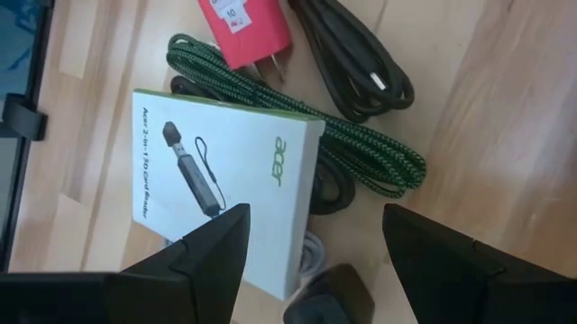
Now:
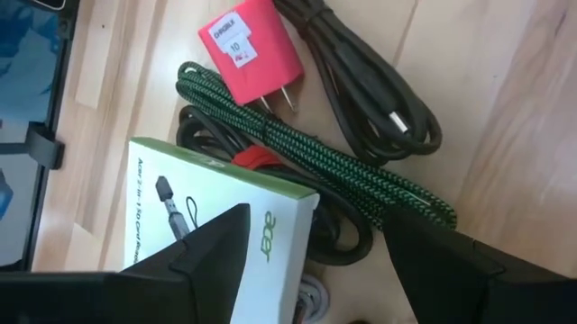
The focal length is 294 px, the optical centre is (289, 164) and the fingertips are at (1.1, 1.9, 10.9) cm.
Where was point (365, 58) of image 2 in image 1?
[348, 23]
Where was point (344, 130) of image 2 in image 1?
[331, 90]
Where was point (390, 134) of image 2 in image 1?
[371, 91]
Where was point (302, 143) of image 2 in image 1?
[291, 106]
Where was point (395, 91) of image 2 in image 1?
[375, 54]
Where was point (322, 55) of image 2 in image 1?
[309, 22]
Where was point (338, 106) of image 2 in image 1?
[325, 69]
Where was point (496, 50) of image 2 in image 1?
[461, 22]
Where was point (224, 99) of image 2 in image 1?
[216, 67]
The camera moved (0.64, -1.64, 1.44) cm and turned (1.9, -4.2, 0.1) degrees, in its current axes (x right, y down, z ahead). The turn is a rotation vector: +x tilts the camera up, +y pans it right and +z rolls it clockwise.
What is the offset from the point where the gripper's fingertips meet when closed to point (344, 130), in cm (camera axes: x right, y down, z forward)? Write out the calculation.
In image 1: (331, 90)
Lens distortion: small
Corrected for the turn = (331, 90) rotated by (-1.9, 4.2, -0.1) degrees = (353, 99)
Shift in y = 99 - 130 = -31 px
Pixels from centre = 99 - 164 = -65 px
Depth = (focal length * move down - pixels from centre * move ahead) / shift = (294 * (-1.64) - (-65) * 1.44) / (-31) = (-482.16 - (-93.6)) / (-31) = -388.56 / (-31) = 12.5 cm
Right of the camera = (x - centre x) * depth / focal length = (344 - 289) * 12.5 / 294 = 2.3 cm
Down from the camera = (y - centre y) * depth / focal length = (130 - 164) * 12.5 / 294 = -1.4 cm
From the fingertips = (right, down, depth) - fingertips = (2.3, -1.4, 12.5) - (1.1, 1.9, 10.9) = (1.2, -3.3, 1.6) cm
If I closed now, would that point be between the fingertips? no
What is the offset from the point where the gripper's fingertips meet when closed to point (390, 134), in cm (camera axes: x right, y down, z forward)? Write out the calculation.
In image 1: (371, 91)
Lens distortion: small
Corrected for the turn = (371, 91) rotated by (-1.9, 4.2, -0.1) degrees = (394, 100)
Shift in y = 100 - 134 = -34 px
Pixels from centre = 100 - 164 = -64 px
Depth = (focal length * move down - pixels from centre * move ahead) / shift = (294 * (-1.64) - (-64) * 1.44) / (-34) = (-482.16 - (-92.16)) / (-34) = -390 / (-34) = 11.5 cm
Right of the camera = (x - centre x) * depth / focal length = (390 - 289) * 11.5 / 294 = 4.0 cm
Down from the camera = (y - centre y) * depth / focal length = (134 - 164) * 11.5 / 294 = -1.2 cm
From the fingertips = (right, down, depth) - fingertips = (4.0, -1.2, 11.5) - (1.1, 1.9, 10.9) = (2.9, -3.1, 0.6) cm
If I closed now, would that point be between the fingertips? no
